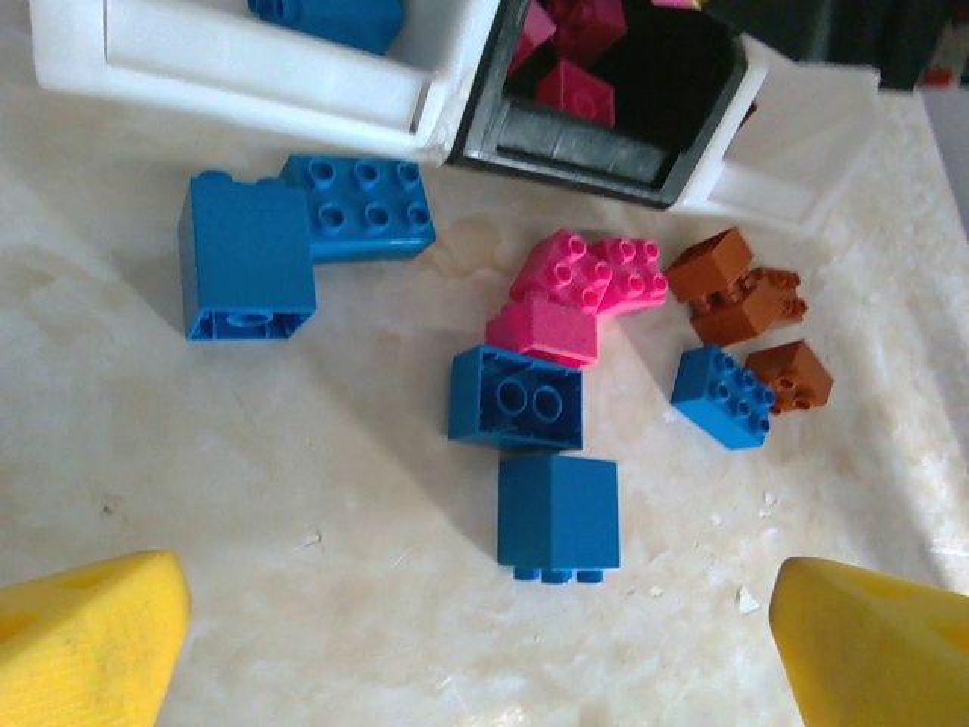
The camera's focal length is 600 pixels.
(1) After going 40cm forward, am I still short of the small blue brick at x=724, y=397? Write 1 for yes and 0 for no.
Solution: 0
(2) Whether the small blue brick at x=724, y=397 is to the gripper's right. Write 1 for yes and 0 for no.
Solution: 1
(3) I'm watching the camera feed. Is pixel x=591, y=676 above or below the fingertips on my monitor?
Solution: below
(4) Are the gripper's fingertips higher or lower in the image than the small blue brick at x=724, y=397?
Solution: lower
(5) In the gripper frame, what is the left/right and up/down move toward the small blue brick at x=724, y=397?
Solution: right 11.5cm / down 6.2cm
